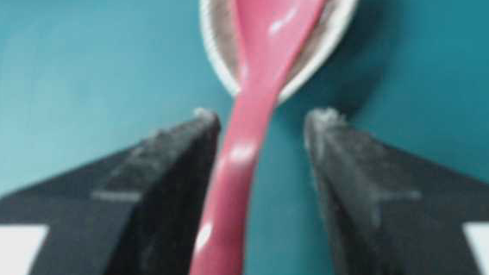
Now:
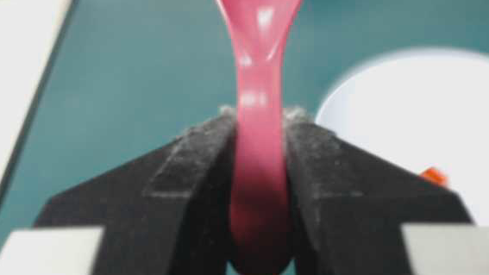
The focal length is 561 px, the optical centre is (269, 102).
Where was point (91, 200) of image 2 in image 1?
on the gripper
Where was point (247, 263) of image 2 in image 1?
moved
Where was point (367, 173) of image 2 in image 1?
on the gripper
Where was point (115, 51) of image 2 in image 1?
out of view
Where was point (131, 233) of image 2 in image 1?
on the gripper
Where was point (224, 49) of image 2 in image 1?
out of view
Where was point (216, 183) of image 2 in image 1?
on the gripper
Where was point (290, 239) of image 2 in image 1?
moved
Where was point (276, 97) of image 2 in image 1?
moved
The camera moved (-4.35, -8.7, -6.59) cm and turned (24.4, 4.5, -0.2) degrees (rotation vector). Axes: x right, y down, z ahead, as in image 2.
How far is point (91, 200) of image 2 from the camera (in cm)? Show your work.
Match in image 1: it moves with the camera, so can't triangulate
Estimated depth ≈ 8.9 cm
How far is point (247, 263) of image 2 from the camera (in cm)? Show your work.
Match in image 1: it moved, so can't triangulate
Estimated depth ≈ 14.5 cm
